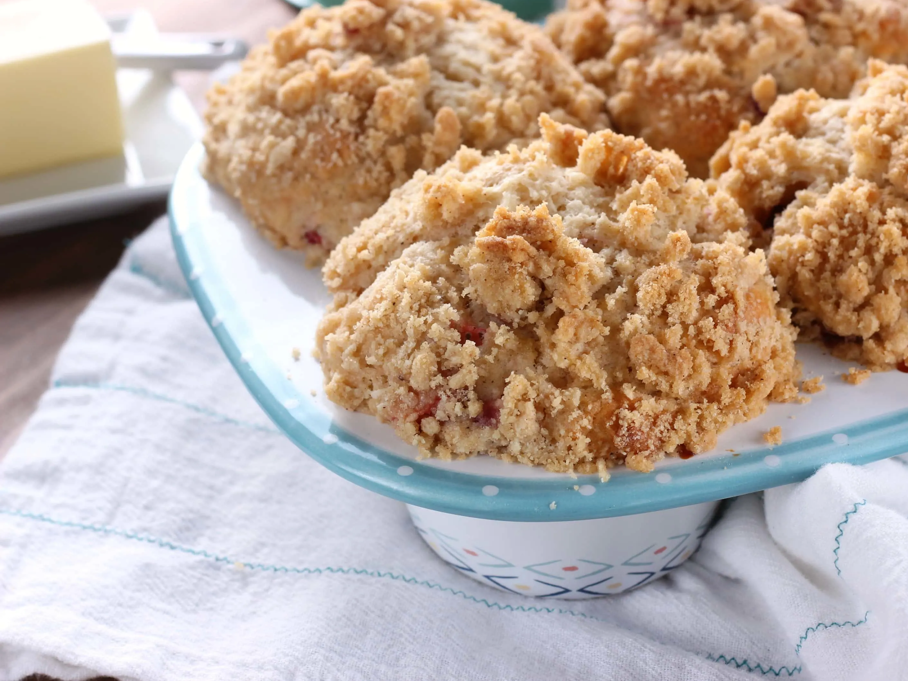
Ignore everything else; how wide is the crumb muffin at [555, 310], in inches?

3.5 inches.

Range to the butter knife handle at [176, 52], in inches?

18.7 inches.

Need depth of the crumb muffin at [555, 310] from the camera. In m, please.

0.303 meters.

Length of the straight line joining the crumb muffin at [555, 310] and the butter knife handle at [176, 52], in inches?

8.6 inches.

